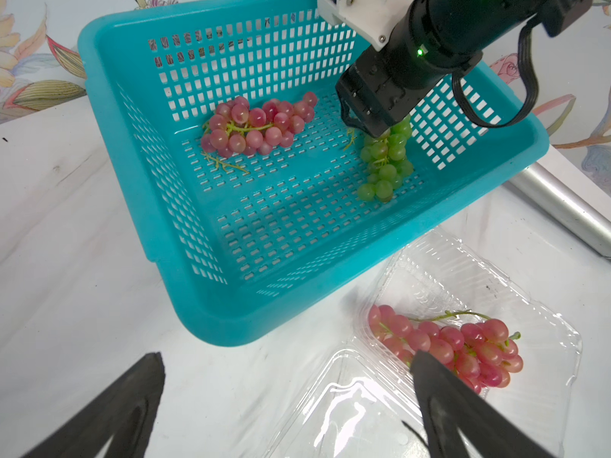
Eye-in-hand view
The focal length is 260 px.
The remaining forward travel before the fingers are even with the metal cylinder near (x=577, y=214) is 22.4 cm.
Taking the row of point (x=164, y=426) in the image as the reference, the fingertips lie above it.
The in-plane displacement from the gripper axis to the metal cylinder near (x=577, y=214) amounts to 35.5 cm right and 4.5 cm down.
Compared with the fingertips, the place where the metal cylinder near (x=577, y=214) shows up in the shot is higher.
